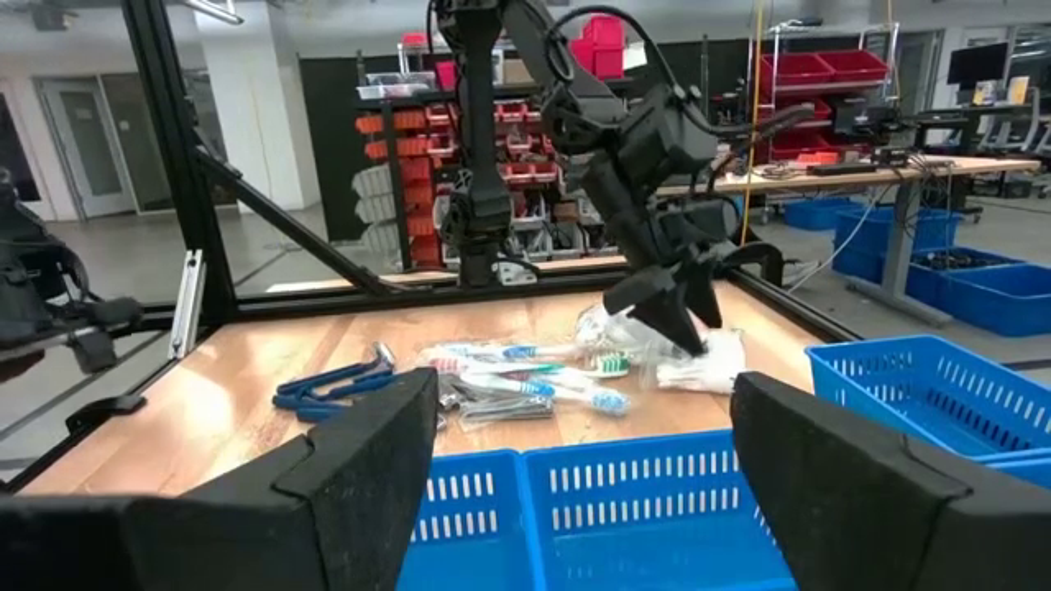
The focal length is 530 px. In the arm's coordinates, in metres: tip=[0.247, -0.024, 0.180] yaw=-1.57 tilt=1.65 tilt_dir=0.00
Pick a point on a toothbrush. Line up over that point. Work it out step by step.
Toothbrush: pixel (608, 401)
Going straight down, the gripper lands: below the picture
Offset right in the picture ≈ 0.045 m
Offset up in the picture ≈ 0.310 m
Picture right, in the arm's axes = (cos(yaw), sin(yaw)) = (cos(-1.57), sin(-1.57)) = (0.001, -1.000)
Picture up, in the arm's axes = (-sin(yaw), cos(yaw)) = (1.000, 0.001)
Move = offset right * picture right + offset up * picture up = 0.045 * (0.001, -1.000) + 0.310 * (1.000, 0.001) = (0.310, -0.045) m
Goal = tip + move = (0.247, -0.024) + (0.310, -0.045) = (0.557, -0.069) m
Distance to move = sqrt(0.310^2 + (-0.045)^2) = 0.313 m
Lined up before moving (within 0.02 m)? 0.313 >= 0.02, so no
